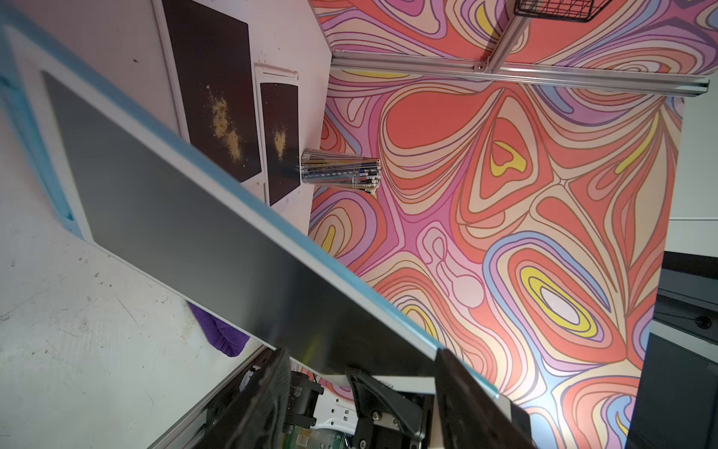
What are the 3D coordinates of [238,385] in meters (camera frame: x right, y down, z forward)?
(-0.224, 0.285, 0.463)

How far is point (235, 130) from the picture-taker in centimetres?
36.7

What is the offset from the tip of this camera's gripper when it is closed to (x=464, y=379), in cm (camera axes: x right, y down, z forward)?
(3.0, -0.8, -2.3)

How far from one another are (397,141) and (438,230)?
0.27 m

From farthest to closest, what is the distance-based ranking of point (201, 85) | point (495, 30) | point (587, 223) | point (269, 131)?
1. point (587, 223)
2. point (495, 30)
3. point (269, 131)
4. point (201, 85)

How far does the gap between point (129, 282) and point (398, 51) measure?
762mm

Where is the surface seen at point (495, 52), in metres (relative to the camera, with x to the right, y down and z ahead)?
(0.343, -0.396, 0.628)

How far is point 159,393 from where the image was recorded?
0.31 m

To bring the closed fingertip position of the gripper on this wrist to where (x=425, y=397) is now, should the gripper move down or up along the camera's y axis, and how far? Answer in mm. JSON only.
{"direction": "down", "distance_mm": 106}

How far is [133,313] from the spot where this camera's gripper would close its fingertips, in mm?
294

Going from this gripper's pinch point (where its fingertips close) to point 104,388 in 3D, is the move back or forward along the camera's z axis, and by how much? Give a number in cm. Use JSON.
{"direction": "forward", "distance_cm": 15.1}

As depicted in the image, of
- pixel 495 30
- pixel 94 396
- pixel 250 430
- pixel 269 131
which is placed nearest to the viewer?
pixel 250 430

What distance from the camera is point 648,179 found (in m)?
0.64

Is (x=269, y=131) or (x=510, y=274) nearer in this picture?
(x=269, y=131)

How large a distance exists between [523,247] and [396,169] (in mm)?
404

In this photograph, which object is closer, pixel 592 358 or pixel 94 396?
pixel 94 396

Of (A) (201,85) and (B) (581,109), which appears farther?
(B) (581,109)

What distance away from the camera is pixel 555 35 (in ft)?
1.88

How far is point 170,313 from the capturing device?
12.18 inches

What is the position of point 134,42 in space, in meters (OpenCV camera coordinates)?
(-0.204, -0.152, 0.228)

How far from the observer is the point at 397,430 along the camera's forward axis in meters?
0.23

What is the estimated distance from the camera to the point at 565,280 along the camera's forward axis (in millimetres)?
668

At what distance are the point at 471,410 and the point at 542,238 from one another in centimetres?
77.3

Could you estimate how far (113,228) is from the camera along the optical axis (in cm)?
16.2

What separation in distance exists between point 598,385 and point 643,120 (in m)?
0.65

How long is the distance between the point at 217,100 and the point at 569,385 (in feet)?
3.25

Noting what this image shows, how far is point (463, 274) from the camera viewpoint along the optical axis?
716 millimetres
